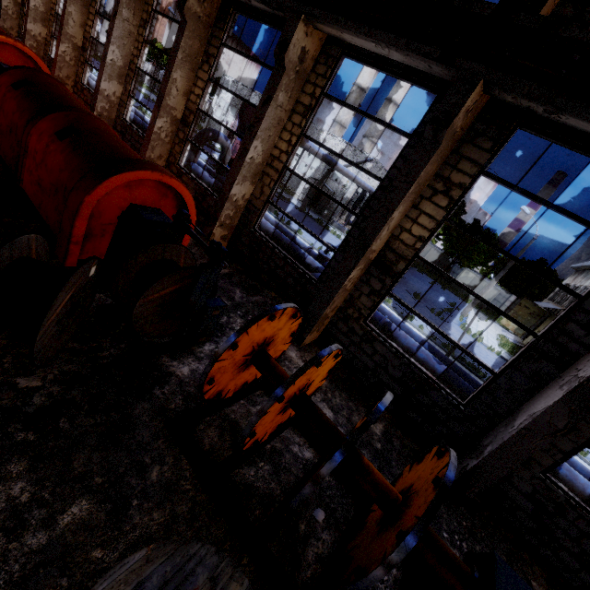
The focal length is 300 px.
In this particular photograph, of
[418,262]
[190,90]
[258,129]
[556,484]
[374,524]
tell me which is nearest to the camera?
[374,524]

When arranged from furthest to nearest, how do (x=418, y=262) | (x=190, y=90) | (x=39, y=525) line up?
(x=418, y=262), (x=190, y=90), (x=39, y=525)

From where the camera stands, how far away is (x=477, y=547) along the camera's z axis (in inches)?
211

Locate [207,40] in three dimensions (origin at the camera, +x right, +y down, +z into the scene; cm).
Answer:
(-287, -841, 973)

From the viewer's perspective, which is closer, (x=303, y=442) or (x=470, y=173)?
(x=303, y=442)

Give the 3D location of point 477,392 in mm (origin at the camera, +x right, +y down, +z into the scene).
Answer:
(3869, 2067, 6270)

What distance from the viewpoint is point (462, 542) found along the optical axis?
528 cm

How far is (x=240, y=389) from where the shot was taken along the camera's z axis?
16.8 ft

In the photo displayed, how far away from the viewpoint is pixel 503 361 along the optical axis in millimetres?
20906

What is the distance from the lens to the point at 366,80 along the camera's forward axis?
4953 cm

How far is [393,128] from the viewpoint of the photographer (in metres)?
6.82

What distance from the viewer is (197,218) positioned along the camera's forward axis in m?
10.6

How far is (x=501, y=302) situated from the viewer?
4344 centimetres

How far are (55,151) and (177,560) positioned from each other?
738cm

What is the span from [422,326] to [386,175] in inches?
456

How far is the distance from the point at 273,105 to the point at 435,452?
8350 mm

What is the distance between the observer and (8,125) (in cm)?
718

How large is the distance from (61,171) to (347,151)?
3094cm

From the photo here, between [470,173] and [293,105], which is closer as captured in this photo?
[470,173]

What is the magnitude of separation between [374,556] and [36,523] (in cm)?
331

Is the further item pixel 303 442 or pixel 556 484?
pixel 556 484

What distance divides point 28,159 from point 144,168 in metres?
3.50

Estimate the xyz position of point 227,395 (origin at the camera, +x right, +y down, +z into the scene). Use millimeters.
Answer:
(-1103, 1628, 4801)
